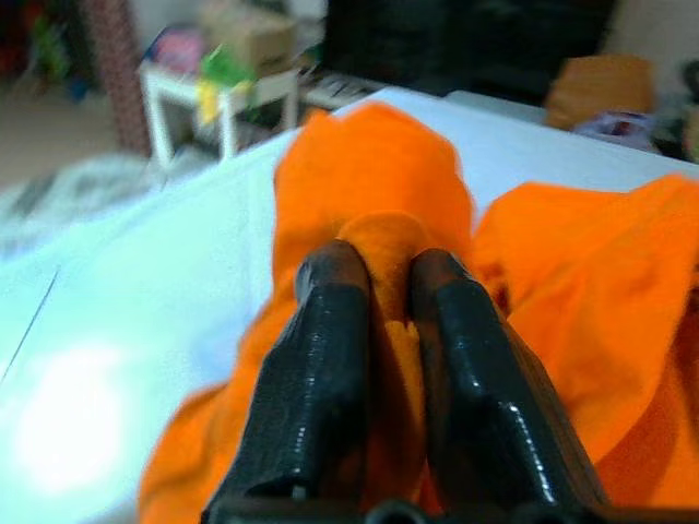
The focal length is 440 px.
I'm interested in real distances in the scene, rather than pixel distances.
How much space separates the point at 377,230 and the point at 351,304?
0.029 meters

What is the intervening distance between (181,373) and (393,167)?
0.146m

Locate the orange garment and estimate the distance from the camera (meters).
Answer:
(378, 250), 0.091 meters

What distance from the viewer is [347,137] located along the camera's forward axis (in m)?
0.140

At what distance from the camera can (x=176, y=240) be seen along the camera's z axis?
0.292m

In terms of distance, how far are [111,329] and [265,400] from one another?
0.197 meters

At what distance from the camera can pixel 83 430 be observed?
0.180 meters

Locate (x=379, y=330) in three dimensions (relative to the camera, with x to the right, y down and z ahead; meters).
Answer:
(0.005, 0.012, 0.073)

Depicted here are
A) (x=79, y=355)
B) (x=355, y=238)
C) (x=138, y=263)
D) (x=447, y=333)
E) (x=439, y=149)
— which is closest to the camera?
(x=447, y=333)

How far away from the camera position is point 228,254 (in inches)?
11.32

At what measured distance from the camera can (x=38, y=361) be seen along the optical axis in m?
0.204

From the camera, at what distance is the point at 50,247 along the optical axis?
27.2 cm

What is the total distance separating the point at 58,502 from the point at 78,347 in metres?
0.076

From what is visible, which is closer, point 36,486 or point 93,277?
point 36,486

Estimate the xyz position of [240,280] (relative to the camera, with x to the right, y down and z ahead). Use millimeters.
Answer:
(-65, 15, 269)

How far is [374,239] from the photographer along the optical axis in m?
0.093

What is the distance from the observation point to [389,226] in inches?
3.75

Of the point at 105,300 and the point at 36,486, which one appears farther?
the point at 105,300
